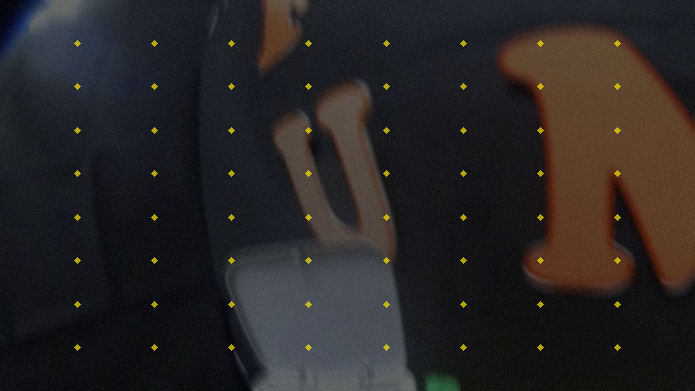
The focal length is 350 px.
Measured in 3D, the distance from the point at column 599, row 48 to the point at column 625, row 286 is 29.4 cm.
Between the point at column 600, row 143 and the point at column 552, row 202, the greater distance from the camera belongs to the point at column 552, row 202.
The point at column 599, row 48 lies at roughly 24.4 cm from the camera.
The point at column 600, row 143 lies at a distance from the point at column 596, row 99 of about 5.1 cm.
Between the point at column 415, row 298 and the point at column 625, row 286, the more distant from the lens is the point at column 415, row 298.
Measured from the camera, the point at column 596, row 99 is 25.9 cm away.
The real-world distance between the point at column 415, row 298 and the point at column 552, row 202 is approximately 24.5 cm.
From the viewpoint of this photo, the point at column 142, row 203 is 71.1 cm away.
